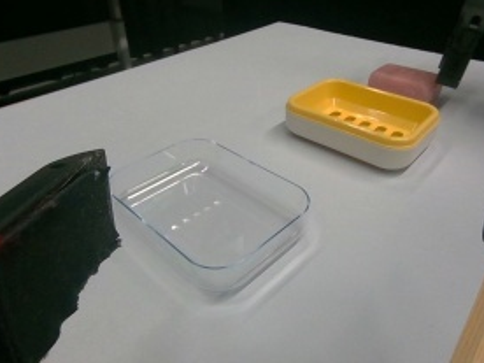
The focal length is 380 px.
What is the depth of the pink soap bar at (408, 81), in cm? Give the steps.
Physical size: about 7.6 cm
Edges: (372, 73), (438, 89)
Size in pixels = sqrt((438 - 372)^2 + (89 - 73)^2) = 68 px
Distance from the camera = focal length * physical size / size in pixels = 380 * 7.6 / 68 = 42.5 cm
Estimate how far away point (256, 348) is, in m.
0.20
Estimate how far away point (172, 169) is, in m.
0.33
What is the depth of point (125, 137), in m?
0.39
